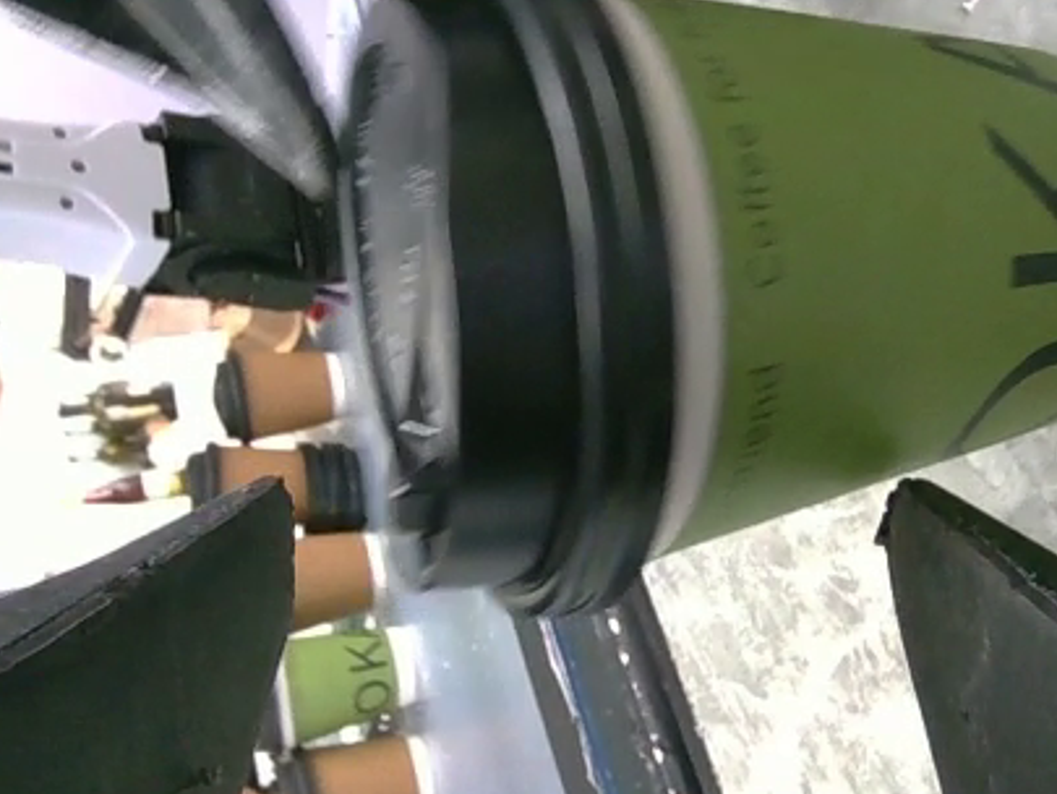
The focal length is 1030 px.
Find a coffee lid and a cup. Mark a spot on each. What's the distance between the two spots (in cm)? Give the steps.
Coffee lid: at (499, 194), depth ≈ 10.5 cm
Cup: at (708, 267), depth ≈ 10.9 cm
Gap across the image ≈ 2.3 cm
Depth gap = 10.9 - 10.5 = 0.4 cm
Total distance = √(gap across the image² + depth gap²) = √(2.3² + 0.4²) = 2.3 cm
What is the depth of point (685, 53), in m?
0.115
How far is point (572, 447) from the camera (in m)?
0.110
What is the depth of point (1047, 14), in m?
0.182
